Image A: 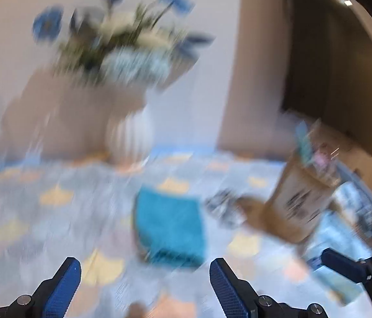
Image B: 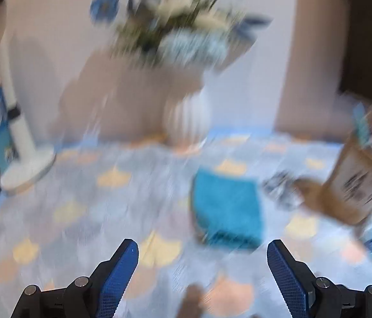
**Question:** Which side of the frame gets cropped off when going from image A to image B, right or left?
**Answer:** right

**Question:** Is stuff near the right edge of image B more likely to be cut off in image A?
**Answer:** no

